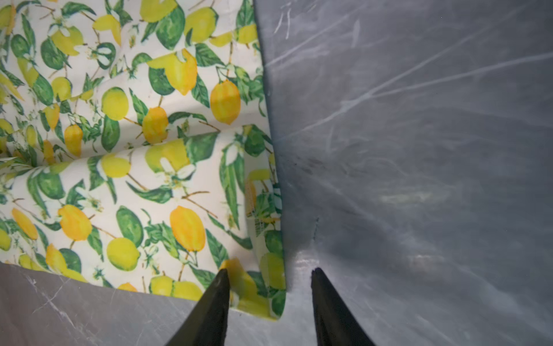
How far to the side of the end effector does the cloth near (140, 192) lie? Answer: left by 67 mm
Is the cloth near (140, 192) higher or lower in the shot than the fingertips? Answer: higher
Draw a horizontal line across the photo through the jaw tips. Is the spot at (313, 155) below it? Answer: no
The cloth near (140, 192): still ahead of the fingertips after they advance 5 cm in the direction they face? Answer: no
